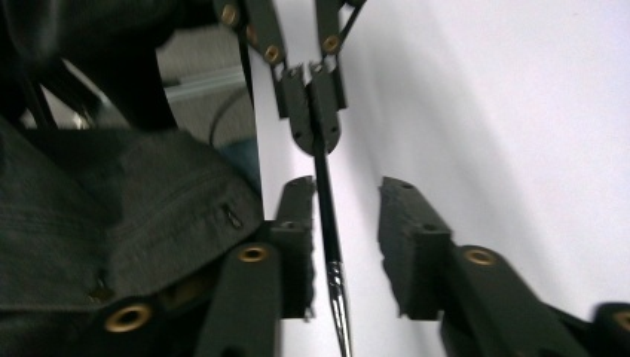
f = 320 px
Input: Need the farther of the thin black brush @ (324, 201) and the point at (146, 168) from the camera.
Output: point at (146, 168)
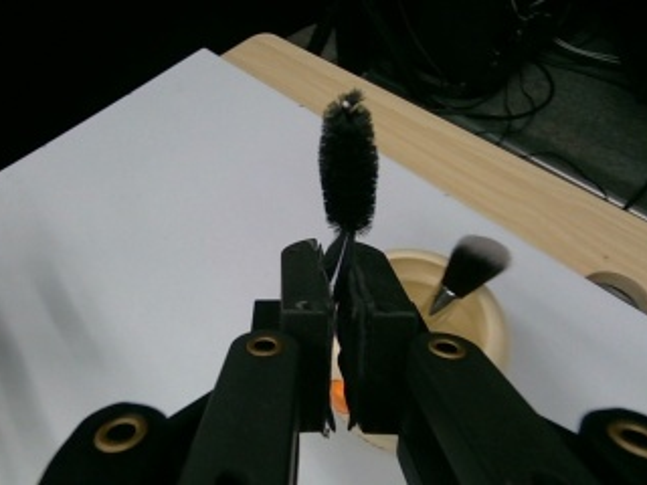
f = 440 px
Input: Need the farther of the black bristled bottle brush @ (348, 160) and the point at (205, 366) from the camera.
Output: point at (205, 366)
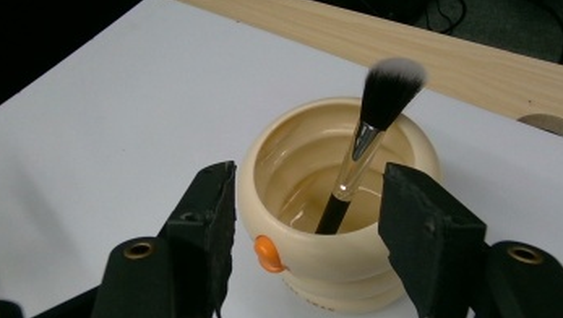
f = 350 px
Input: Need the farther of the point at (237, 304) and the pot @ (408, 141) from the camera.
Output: point at (237, 304)
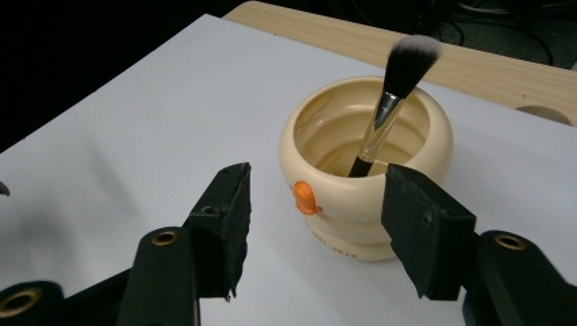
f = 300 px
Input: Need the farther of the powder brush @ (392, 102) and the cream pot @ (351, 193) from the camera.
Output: powder brush
